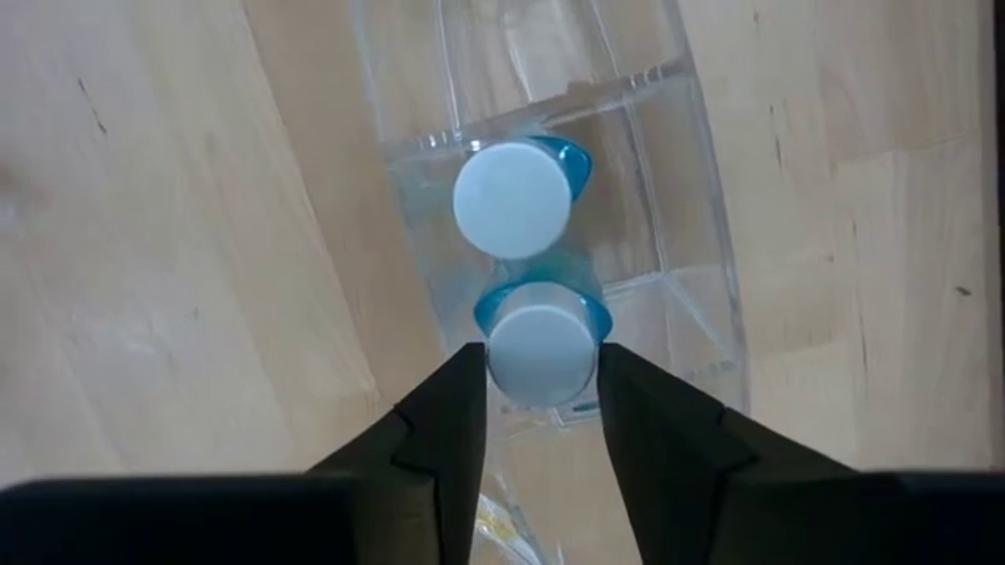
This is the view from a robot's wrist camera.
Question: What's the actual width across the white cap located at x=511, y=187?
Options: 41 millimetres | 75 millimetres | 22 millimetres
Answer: 22 millimetres

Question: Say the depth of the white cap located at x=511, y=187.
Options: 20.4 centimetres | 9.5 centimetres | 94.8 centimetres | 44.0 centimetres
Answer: 9.5 centimetres

